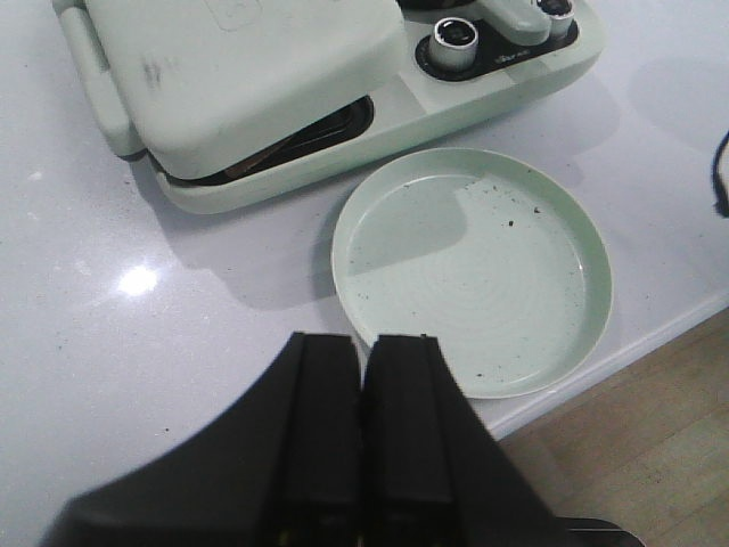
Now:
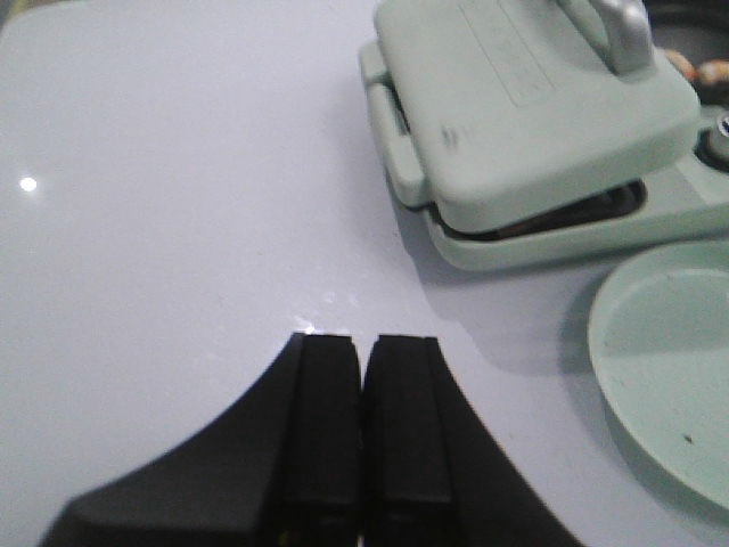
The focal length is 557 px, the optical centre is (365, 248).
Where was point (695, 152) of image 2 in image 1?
[417, 59]
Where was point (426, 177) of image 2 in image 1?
[131, 122]
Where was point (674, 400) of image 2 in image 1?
[415, 305]
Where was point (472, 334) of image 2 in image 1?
[225, 279]
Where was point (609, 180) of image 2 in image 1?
[328, 105]
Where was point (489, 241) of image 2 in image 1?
[218, 183]
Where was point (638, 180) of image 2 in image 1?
[365, 96]
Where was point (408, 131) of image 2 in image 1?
[108, 66]
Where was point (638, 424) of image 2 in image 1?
hidden
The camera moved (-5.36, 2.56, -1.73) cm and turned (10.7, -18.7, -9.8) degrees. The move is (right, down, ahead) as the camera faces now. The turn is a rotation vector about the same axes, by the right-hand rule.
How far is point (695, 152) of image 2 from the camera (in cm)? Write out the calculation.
Match in image 1: (417, 59)
Lens distortion: small
With the camera's turn undone = (417, 59) rotated by (-10.7, 18.7, 9.8) degrees = (631, 185)
Disparity in x = 631 - 695 = -64 px
Pixels from centre = 631 - 365 = 266 px
Depth = (focal length * move right - pixels from centre * move ahead) / disparity = (557 * (-5.36) - 266 * (-1.73)) / (-64) = (-2985.52 - (-460.18)) / (-64) = -2525.34 / (-64) = 39.5 cm
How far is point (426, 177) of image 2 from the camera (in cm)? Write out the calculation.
Match in image 1: (131, 122)
Lens distortion: small
With the camera's turn undone = (131, 122) rotated by (-10.7, 18.7, 9.8) degrees = (342, 214)
Disparity in x = 342 - 426 = -84 px
Pixels from centre = 342 - 365 = -23 px
Depth = (focal length * move right - pixels from centre * move ahead) / disparity = (557 * (-5.36) - (-23) * (-1.73)) / (-84) = (-2985.52 - 39.79) / (-84) = -3025.31 / (-84) = 36.0 cm
